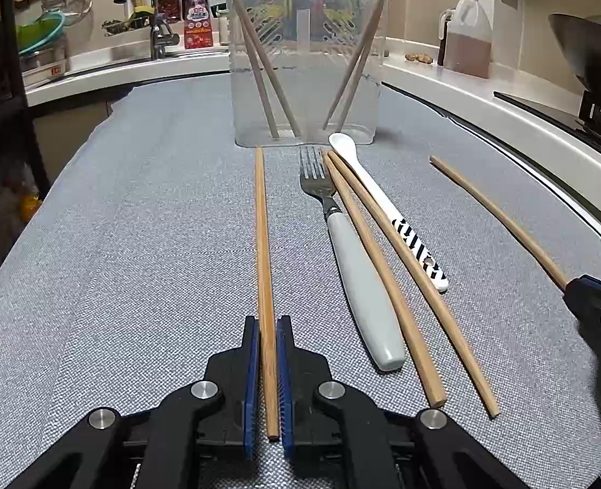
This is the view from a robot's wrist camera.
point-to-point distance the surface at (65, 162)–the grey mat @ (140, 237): 73.9 cm
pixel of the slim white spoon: (385, 211)
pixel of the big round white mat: Not in this picture
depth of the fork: 15.9 cm
